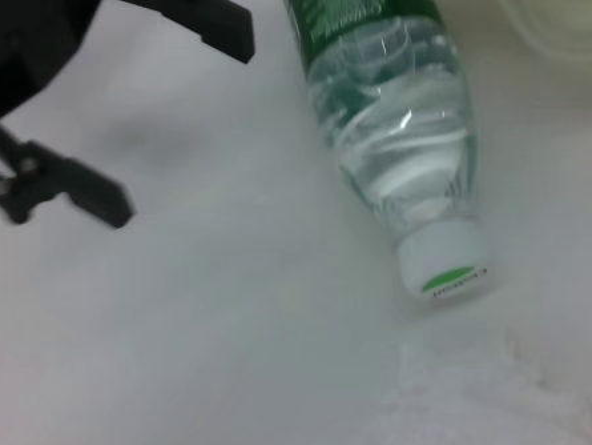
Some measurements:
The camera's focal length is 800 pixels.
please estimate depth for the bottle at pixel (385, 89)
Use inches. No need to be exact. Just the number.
11
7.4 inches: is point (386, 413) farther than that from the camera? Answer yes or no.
Yes.
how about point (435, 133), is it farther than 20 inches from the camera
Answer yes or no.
No.
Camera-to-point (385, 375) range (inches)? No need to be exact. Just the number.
12
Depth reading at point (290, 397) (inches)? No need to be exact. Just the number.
12
